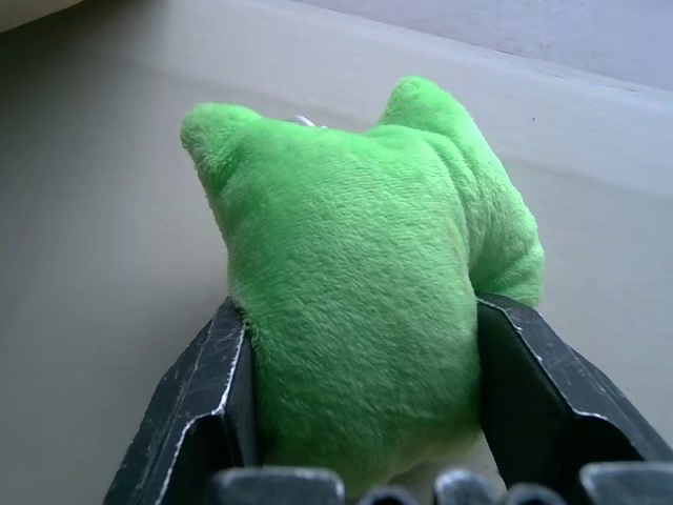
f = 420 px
Between the point at (320,428) and the point at (519,287), the one lying at greater depth is the point at (519,287).
Looking at the green toy seen at (363,274) and the point at (577,175), the one further back is the point at (577,175).
The point at (588,176) is at a depth of 135 mm.
The vector from the point at (237,276) to the green toy seen at (363,274) has a length of 24 mm.
